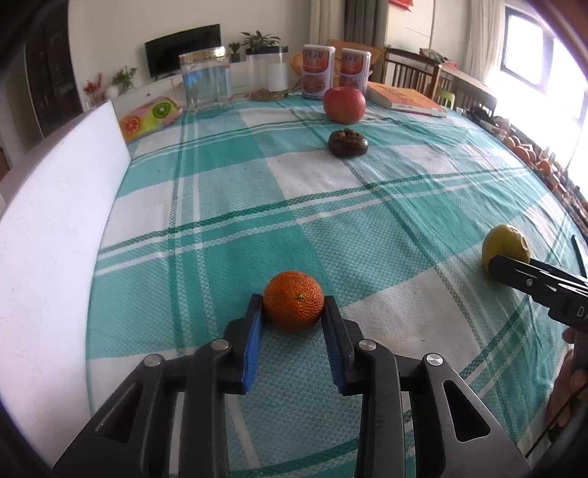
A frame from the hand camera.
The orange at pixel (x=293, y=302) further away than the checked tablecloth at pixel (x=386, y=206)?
No

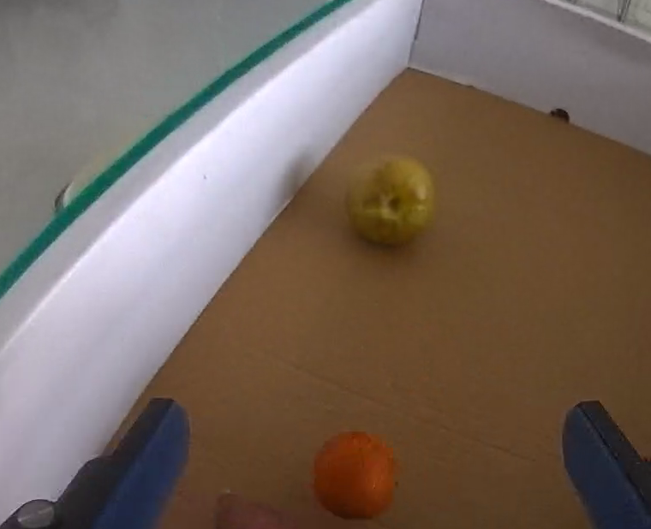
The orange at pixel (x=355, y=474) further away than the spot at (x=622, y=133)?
No

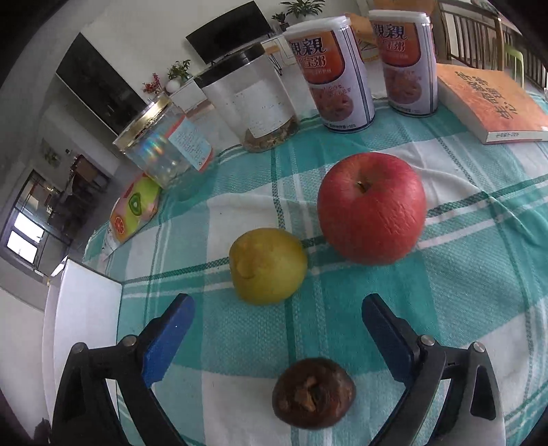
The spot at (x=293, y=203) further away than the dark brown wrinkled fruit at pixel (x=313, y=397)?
Yes

